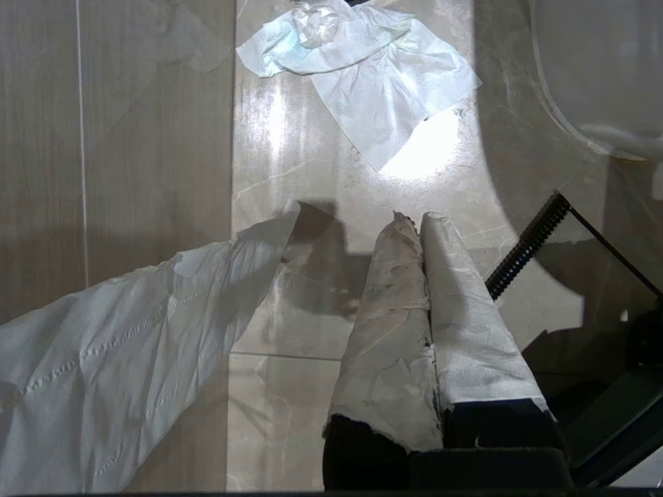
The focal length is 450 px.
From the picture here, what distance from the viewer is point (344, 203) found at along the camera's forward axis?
55.5cm

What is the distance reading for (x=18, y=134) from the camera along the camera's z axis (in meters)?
0.235

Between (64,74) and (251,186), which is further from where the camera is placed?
(251,186)

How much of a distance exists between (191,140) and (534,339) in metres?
0.455

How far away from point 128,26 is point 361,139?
28.3 centimetres

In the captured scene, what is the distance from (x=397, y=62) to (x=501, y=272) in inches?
10.96

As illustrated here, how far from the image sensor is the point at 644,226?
51.1 cm

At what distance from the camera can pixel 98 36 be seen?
286 mm

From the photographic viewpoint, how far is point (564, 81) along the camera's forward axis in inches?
18.68

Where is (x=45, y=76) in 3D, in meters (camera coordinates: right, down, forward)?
(-0.147, -0.089, 0.250)

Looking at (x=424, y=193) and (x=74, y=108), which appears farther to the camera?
(x=424, y=193)

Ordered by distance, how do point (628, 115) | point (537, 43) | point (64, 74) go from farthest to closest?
1. point (537, 43)
2. point (628, 115)
3. point (64, 74)

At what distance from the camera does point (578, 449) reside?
37.2 cm

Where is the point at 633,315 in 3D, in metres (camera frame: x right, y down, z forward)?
(0.380, 0.084, 0.526)

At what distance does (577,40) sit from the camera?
16.98 inches

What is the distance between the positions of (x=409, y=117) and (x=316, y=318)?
0.275m

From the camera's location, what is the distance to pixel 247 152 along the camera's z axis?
0.558m

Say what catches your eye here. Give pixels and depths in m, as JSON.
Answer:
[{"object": "crumpled tissue", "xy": [360, 68], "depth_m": 0.526}]
